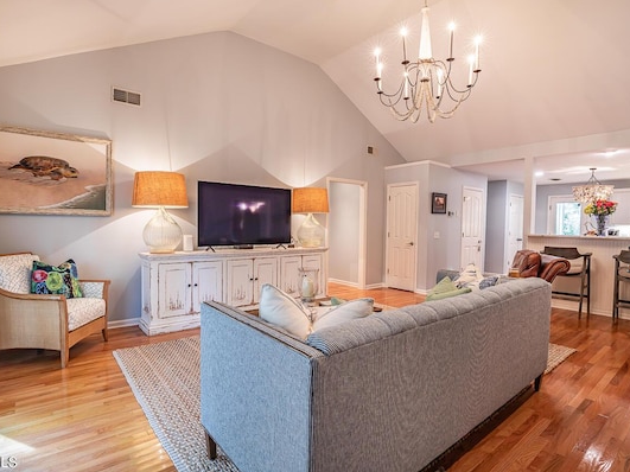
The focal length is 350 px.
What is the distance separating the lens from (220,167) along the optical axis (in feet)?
15.3

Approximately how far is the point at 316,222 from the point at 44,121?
137 inches

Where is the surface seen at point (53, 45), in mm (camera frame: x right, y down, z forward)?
(-2446, -1783, 3184)

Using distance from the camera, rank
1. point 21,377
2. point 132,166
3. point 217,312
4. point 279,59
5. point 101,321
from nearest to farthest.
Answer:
point 217,312 → point 21,377 → point 101,321 → point 132,166 → point 279,59

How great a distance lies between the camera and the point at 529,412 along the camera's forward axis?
2.41m

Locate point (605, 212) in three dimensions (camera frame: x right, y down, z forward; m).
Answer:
(4.50, -0.36, 5.64)

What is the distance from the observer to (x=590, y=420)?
2.32m

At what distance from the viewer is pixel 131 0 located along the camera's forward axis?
9.56 ft

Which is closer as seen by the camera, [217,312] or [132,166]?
[217,312]

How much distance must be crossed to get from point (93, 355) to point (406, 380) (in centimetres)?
295

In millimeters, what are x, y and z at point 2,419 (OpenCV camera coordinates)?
(-1908, 1118, 2095)

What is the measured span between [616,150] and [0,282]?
24.8ft

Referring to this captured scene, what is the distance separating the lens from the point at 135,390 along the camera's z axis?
249cm

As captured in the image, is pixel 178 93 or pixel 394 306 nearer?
pixel 178 93

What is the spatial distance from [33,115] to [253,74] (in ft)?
8.90

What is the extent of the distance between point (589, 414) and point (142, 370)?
322cm

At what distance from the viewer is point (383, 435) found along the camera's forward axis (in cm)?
137

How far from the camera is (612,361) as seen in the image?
10.9 feet

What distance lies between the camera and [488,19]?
13.8ft

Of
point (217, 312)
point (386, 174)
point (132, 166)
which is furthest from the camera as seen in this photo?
point (386, 174)

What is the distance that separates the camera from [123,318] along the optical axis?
4.01 metres

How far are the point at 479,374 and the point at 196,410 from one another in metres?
1.72

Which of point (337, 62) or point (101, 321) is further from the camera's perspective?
point (337, 62)
